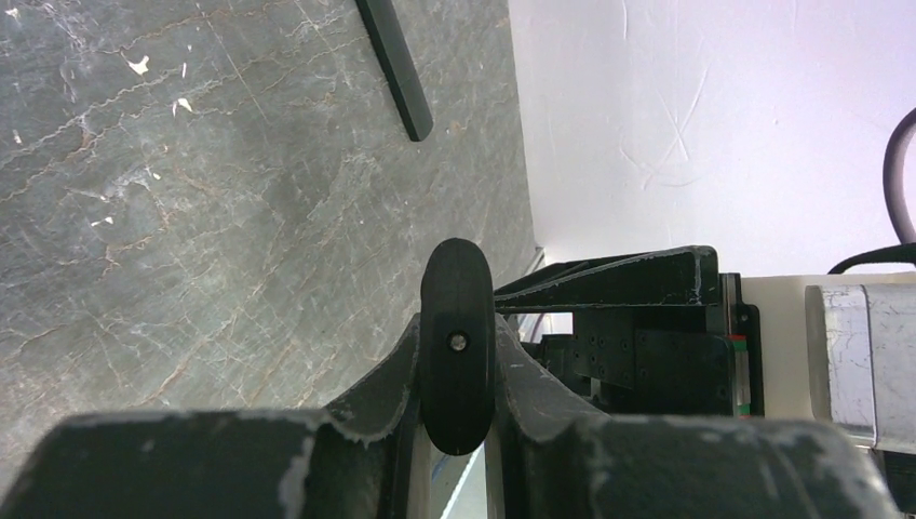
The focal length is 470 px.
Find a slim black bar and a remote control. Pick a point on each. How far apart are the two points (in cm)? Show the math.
Slim black bar: at (394, 65), depth ~ 40.3 cm
Remote control: at (457, 361), depth ~ 9.3 cm
Offset in the image plane ~ 19.8 cm
Depth offset = 40.3 - 9.3 = 31.0 cm
Distance = sqrt(offset in the image plane**2 + depth offset**2) = sqrt(19.8**2 + 31.0**2) = 36.8 cm
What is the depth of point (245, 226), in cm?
27.8
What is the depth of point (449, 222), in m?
0.527
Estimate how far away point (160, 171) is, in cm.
23.1
